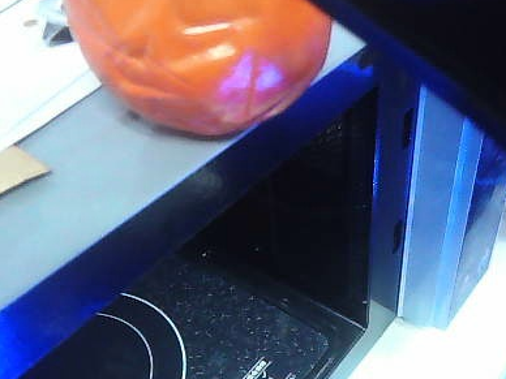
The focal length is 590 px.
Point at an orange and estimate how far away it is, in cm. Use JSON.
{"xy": [197, 28], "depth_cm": 15.1}
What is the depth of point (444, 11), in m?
0.10
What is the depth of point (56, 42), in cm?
24.4
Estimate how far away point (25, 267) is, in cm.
15.5
